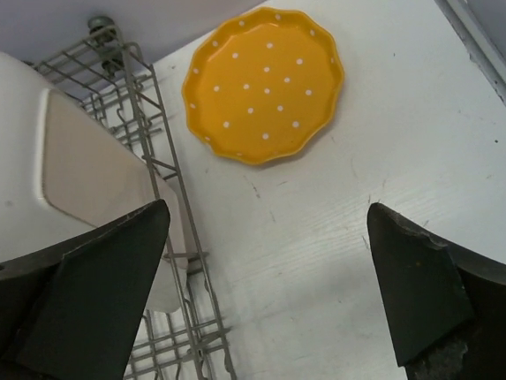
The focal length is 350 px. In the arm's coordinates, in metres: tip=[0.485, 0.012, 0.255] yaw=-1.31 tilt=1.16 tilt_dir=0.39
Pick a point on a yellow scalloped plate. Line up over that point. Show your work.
Yellow scalloped plate: pixel (262, 84)
Going straight down, the gripper lands at: (337, 243)
Gap right in the image ≈ -0.083 m
Gap up in the image ≈ 0.187 m
Image right, in the arm's axes = (cos(yaw), sin(yaw)) = (cos(-1.31), sin(-1.31)) = (0.258, -0.966)
Image up, in the arm's axes = (-sin(yaw), cos(yaw)) = (0.966, 0.258)
Move = gap right · image right + gap up · image up = -0.083 · (0.258, -0.966) + 0.187 · (0.966, 0.258) = (0.159, 0.128) m
Target = tip + move = (0.485, 0.012) + (0.159, 0.128) = (0.644, 0.140) m
Distance to move = √(0.159² + 0.128²) = 0.204 m
Already lined up (within 0.02 m)? 0.204 ≥ 0.02, so no
